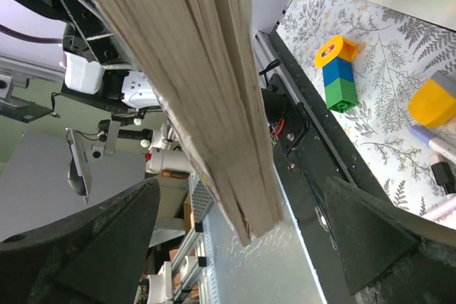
Prompt: Which side of the image centre has room free of the blue cap at x=425, y=135, left or right?
Response: left

Prompt: Which edge of the photo, left or right, is the floral cloth at x=408, y=49 nearer to?
Response: right

